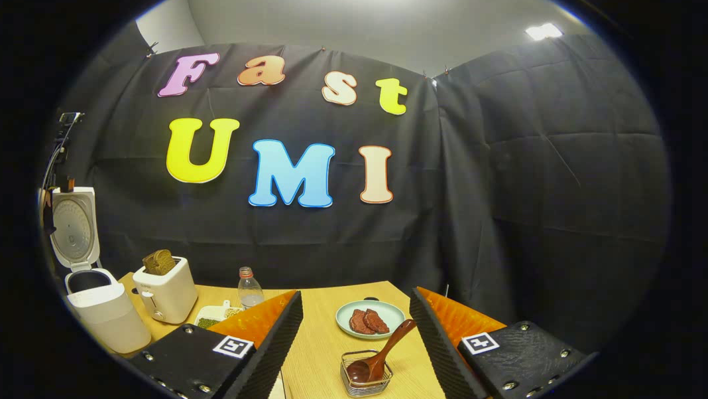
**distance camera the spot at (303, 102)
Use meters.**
0.899

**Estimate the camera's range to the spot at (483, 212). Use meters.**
0.862

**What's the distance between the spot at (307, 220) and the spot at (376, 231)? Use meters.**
0.324

